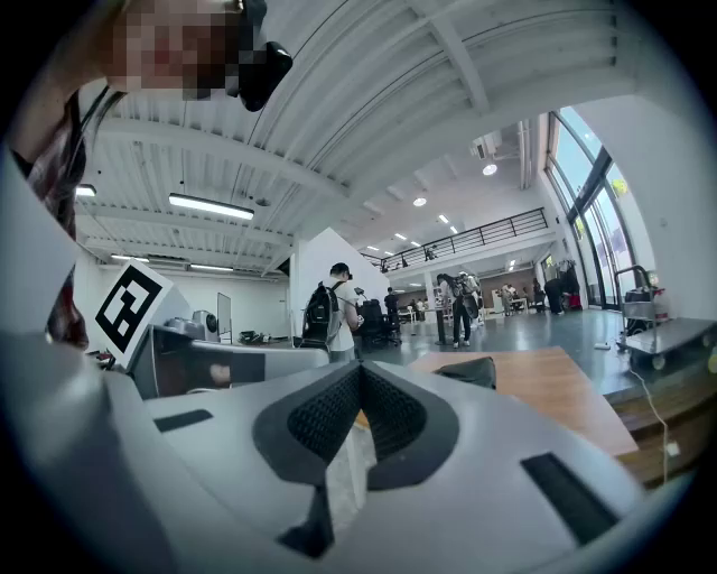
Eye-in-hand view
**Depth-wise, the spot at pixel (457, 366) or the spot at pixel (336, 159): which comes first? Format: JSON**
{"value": "spot at pixel (457, 366)"}

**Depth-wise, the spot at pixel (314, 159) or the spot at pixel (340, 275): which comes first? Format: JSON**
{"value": "spot at pixel (340, 275)"}

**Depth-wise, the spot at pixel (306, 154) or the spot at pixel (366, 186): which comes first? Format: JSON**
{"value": "spot at pixel (306, 154)"}

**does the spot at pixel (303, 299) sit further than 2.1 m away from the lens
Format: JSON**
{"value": true}

